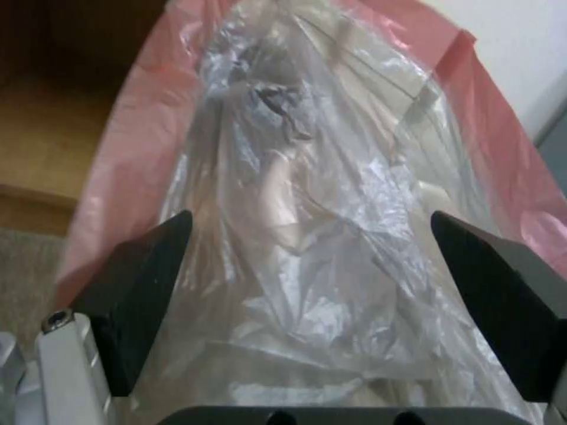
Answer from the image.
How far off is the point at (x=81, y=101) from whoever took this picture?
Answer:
47.8 cm.
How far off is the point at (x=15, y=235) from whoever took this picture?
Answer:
38.2 cm.
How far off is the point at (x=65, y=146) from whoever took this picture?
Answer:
41.6 cm.
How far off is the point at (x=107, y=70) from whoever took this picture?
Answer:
55.1 cm.
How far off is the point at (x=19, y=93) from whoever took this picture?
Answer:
43.2 cm.
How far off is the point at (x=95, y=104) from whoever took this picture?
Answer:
48.8 cm.
